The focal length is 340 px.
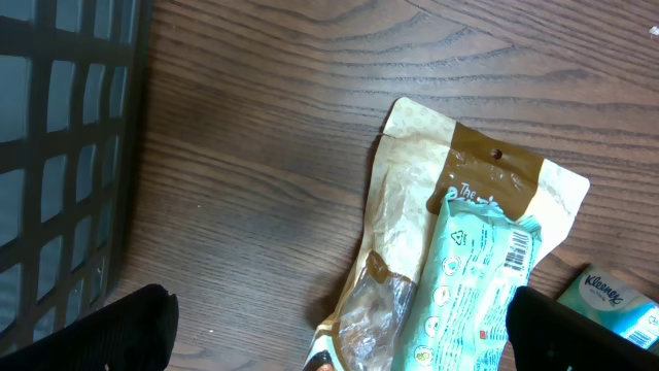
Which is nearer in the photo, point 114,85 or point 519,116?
point 114,85

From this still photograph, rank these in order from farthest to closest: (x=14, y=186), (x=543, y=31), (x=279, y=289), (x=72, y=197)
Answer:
1. (x=279, y=289)
2. (x=543, y=31)
3. (x=72, y=197)
4. (x=14, y=186)

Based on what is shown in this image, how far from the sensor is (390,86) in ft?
0.713

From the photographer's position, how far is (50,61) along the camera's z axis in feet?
0.365

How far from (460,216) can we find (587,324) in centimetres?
13.6

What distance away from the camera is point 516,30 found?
0.210 metres

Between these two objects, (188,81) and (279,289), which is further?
(279,289)

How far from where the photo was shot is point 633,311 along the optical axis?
211 millimetres

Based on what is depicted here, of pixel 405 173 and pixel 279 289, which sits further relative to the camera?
pixel 279 289

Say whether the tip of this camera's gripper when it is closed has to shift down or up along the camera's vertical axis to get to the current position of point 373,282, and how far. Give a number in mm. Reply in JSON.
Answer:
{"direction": "down", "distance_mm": 31}

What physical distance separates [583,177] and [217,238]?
266 millimetres

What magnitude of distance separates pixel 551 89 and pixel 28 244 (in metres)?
0.289

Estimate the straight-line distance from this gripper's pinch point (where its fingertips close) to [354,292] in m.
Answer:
0.142

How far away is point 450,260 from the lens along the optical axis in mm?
200

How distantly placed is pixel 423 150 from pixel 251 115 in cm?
11.4

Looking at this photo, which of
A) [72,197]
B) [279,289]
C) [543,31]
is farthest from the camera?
[279,289]

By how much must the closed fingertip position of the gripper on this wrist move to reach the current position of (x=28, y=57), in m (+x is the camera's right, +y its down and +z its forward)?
(-0.092, -0.073, 0.006)

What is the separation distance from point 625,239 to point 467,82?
6.87 inches

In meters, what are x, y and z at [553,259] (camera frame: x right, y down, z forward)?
(0.170, 0.056, 0.253)

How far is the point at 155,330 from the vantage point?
0.282ft

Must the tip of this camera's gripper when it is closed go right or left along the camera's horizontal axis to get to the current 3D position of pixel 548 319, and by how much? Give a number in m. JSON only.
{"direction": "right", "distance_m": 0.051}

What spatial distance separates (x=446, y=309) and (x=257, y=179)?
147 mm

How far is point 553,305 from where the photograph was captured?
0.078m

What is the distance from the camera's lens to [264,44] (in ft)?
0.686

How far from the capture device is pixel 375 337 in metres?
0.230

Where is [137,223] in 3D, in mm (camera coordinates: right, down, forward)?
(-140, 27, 240)

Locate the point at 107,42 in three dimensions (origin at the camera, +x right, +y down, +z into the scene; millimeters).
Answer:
(-97, -62, 143)
